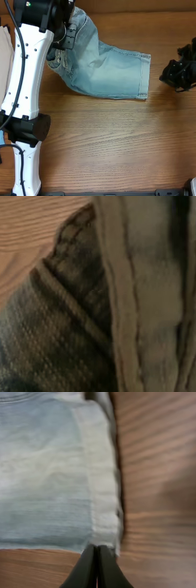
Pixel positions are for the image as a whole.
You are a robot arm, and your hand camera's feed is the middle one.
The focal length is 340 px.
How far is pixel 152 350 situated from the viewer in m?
0.087

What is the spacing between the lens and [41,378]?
0.090 metres

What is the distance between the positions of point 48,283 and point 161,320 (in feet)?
0.103

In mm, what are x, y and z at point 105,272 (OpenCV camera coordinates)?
(2, -6, 90)

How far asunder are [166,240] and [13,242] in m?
0.298

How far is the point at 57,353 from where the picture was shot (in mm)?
90

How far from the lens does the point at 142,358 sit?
0.086 meters

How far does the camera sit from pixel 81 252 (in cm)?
9.2

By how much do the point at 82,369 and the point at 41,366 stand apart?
0.42 inches

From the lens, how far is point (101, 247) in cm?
9.0

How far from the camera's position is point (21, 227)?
361 millimetres

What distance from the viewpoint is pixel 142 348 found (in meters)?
0.086

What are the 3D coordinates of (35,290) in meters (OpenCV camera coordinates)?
(-0.017, -0.001, 0.094)

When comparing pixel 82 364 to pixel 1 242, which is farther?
pixel 1 242
